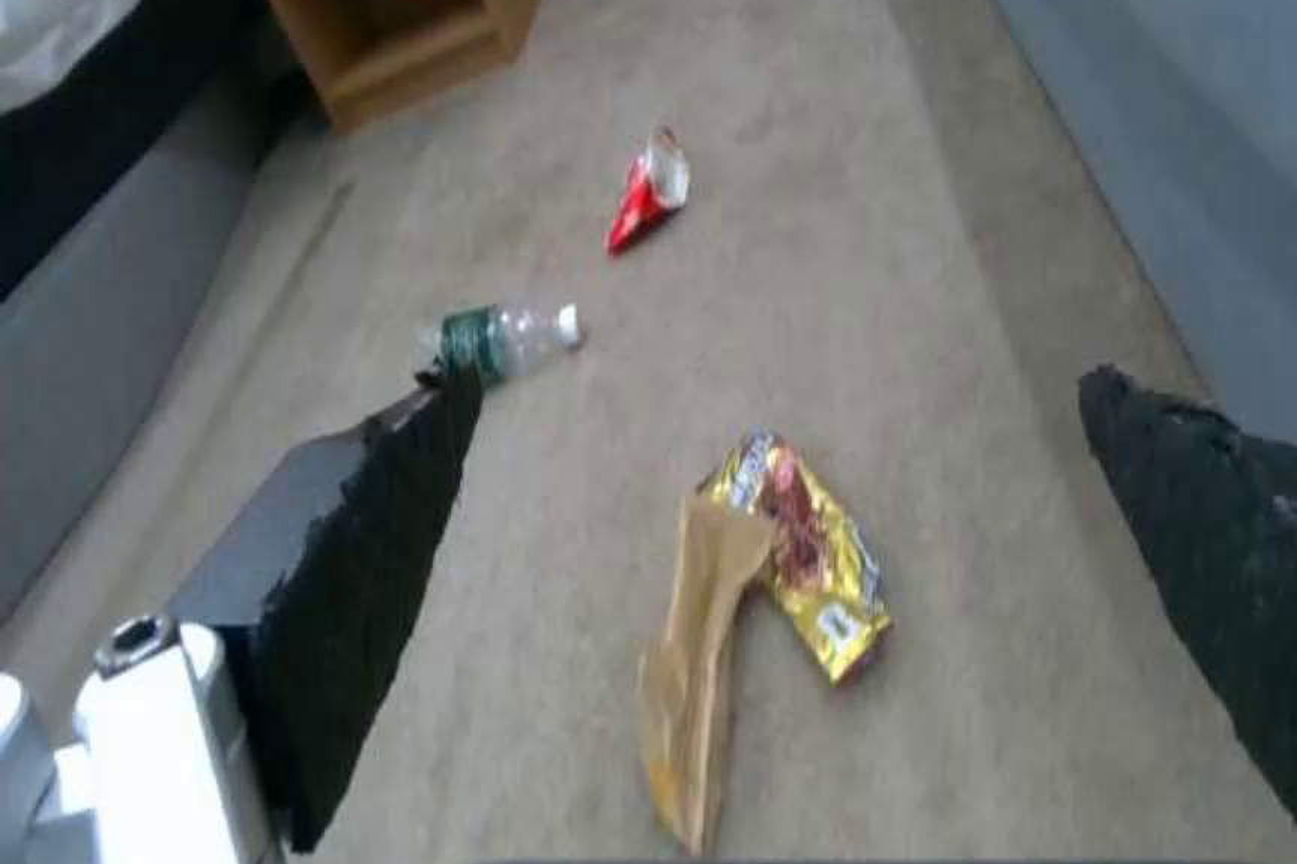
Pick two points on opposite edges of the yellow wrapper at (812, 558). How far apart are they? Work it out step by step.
True size: about 18.5 cm
Edges: (736, 447), (874, 648)
Size in pixels = sqrt((874 - 736)^2 + (648 - 447)^2) = 244 px
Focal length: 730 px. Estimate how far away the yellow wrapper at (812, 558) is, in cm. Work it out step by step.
Distance from the camera = focal length * true size / size in pixels = 730 * 18.5 / 244 = 55.3 cm
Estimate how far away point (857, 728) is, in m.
0.466
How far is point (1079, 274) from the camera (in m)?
0.630
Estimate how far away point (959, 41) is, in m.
0.923
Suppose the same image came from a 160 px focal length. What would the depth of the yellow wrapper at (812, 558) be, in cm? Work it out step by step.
Distance from the camera = focal length * true size / size in pixels = 160 * 18.5 / 244 = 12.1 cm
